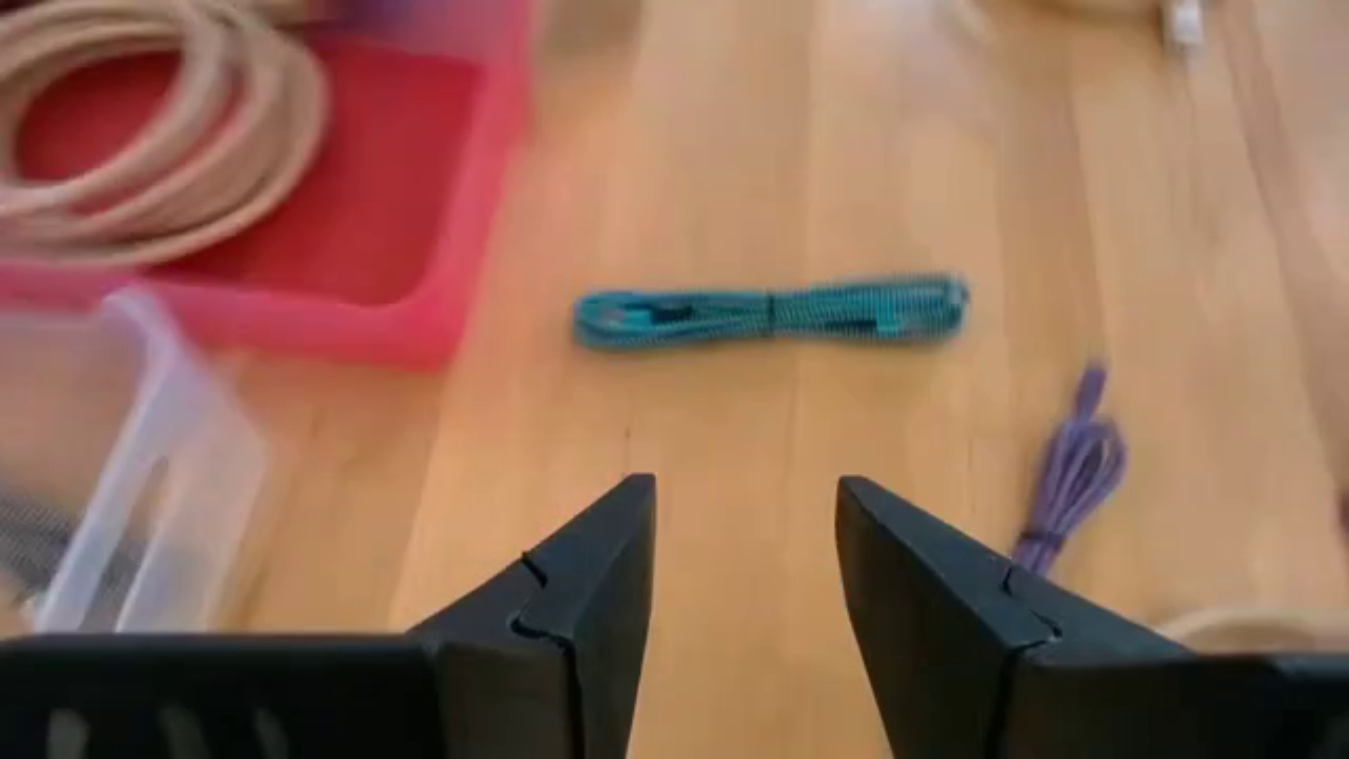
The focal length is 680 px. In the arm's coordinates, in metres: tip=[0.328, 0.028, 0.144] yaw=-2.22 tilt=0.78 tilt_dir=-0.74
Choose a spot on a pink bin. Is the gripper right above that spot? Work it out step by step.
Pink bin: at (340, 283)
Where the gripper would land: (676, 614)
Offset right in the picture ≈ -0.142 m
Offset up in the picture ≈ 0.131 m
Picture right, in the arm's axes = (cos(yaw), sin(yaw)) = (cos(-2.22), sin(-2.22)) = (-0.605, -0.797)
Picture up, in the arm's axes = (-sin(yaw), cos(yaw)) = (0.797, -0.605)
Move = offset right × picture right + offset up × picture up = -0.142 × (-0.605, -0.797) + 0.131 × (0.797, -0.605) = (0.190, 0.034) m
New position = tip + move = (0.328, 0.028) + (0.190, 0.034) = (0.518, 0.062) m
Distance to move = √(0.190² + 0.034²) = 0.193 m
Lined up (within 0.02 m)? 0.193 ≥ 0.02, so no
